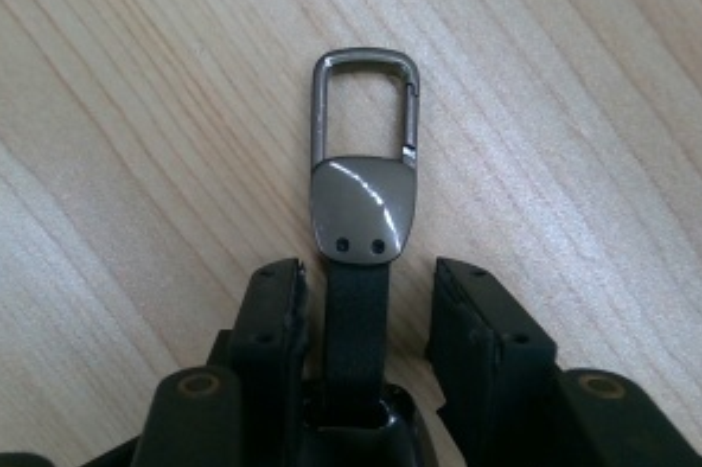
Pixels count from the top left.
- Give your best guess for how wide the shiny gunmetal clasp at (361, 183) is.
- about 0.020 m
